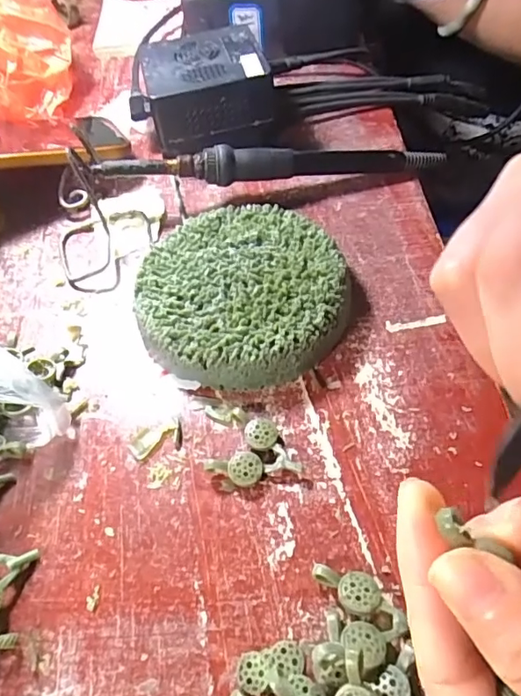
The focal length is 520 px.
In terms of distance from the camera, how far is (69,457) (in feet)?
0.738

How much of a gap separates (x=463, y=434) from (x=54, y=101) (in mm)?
355

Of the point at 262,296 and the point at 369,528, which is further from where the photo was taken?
the point at 262,296

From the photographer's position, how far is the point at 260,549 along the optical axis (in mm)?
197

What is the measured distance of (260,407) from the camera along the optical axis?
0.232 m

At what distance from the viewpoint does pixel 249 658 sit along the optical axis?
0.575 ft

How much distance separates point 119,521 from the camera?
0.678 feet

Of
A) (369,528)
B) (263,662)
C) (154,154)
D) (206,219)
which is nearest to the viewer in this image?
(263,662)

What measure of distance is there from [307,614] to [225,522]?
0.044 metres

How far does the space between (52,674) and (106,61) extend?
1.460ft

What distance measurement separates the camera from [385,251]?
28.2 cm

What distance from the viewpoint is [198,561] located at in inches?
7.71

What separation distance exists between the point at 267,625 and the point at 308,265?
0.152 meters

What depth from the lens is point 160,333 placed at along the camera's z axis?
234 millimetres

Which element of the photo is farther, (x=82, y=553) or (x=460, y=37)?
(x=460, y=37)

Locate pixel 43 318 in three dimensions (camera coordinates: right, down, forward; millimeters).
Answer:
(-116, -16, 272)

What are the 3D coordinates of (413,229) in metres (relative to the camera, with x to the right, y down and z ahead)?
(0.085, -0.066, 0.290)

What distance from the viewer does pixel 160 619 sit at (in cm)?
18.5

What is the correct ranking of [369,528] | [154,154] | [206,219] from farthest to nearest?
1. [154,154]
2. [206,219]
3. [369,528]

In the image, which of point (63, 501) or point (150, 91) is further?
point (150, 91)

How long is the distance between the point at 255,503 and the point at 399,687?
7.7 centimetres

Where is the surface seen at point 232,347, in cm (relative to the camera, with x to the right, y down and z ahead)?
(-1.2, 0.0, 22.6)

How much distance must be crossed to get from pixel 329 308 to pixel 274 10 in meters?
0.269
